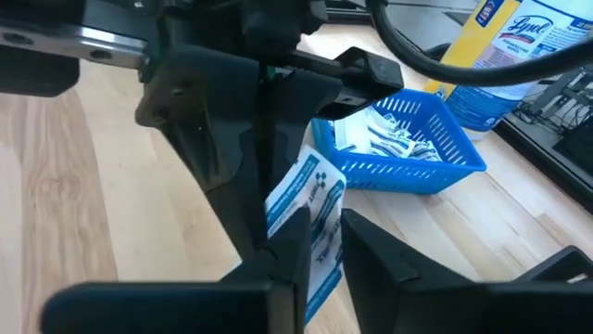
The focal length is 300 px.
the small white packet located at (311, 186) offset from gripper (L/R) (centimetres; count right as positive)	-0.5
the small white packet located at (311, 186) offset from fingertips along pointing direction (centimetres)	0.7
